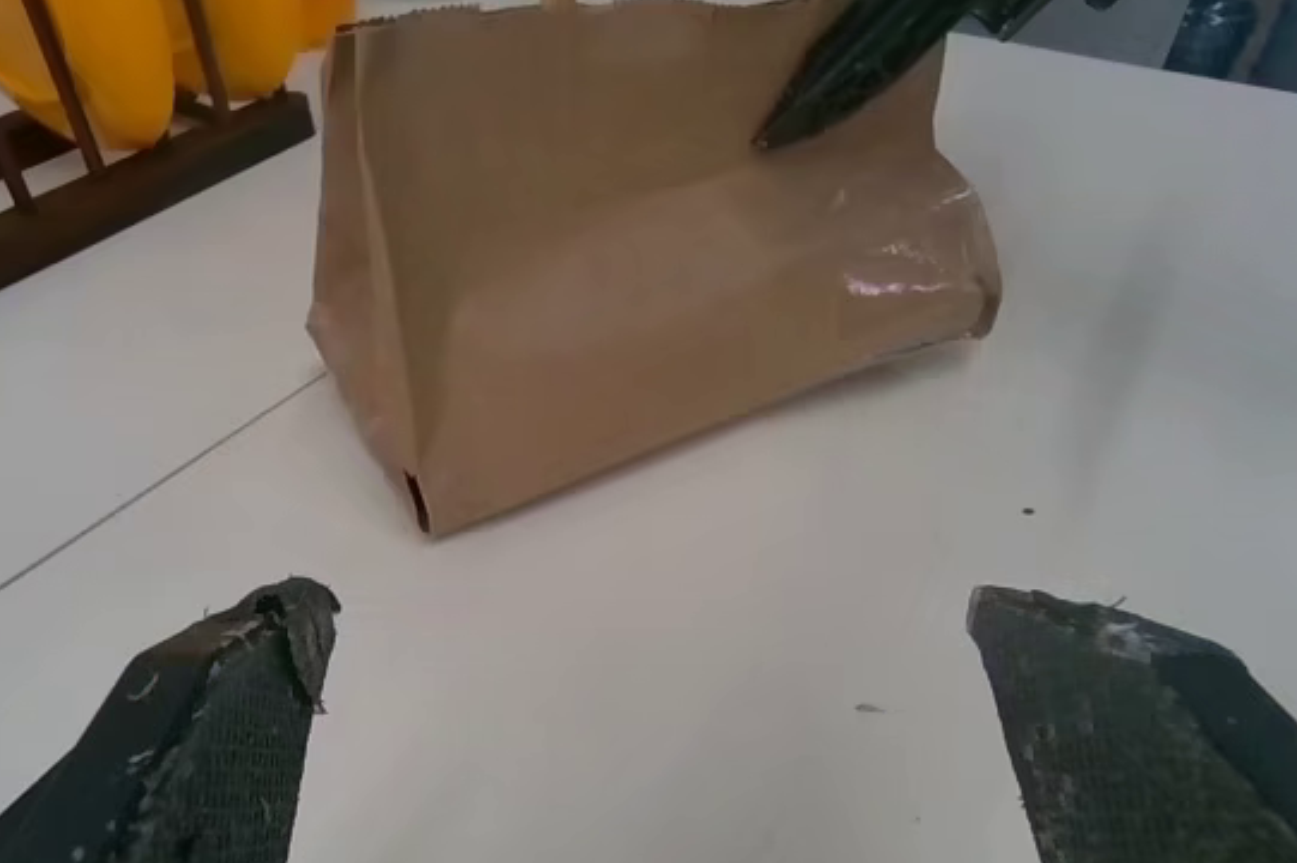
Q: Give the depth of the bag at (571, 279) relative to the camera. Answer in centimeters. Just the number.
A: 27.4
Q: If you measured the bag at (571, 279) with a tape, what would you get along its longest side, in centimeters? Just the number.
A: 21.1
Q: For a two-finger grasp, how wide is the bag at (571, 279), in centimeters? Just the number.
A: 12.8
